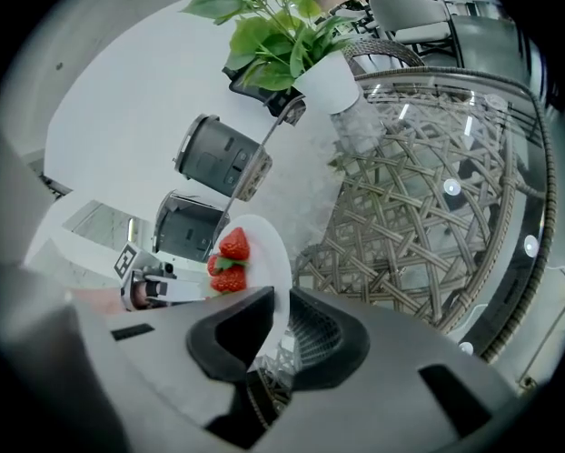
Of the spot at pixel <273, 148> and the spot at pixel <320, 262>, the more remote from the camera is the spot at pixel <273, 148>.
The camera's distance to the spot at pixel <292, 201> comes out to 24.8 cm.
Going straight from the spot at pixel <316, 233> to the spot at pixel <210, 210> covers 147.9 cm.
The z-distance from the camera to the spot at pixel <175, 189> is 143.9 cm.
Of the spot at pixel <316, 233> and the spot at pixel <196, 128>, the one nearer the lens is the spot at pixel <316, 233>.
